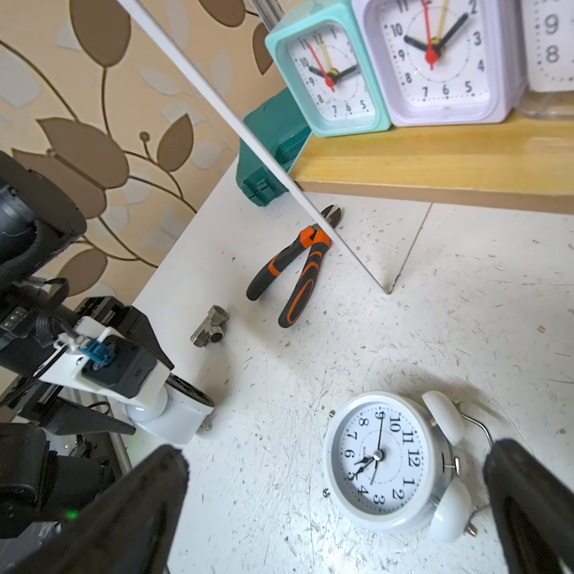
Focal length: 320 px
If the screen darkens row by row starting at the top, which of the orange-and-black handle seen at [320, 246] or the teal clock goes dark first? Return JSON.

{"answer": "the teal clock"}

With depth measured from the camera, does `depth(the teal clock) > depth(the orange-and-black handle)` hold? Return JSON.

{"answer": "no"}

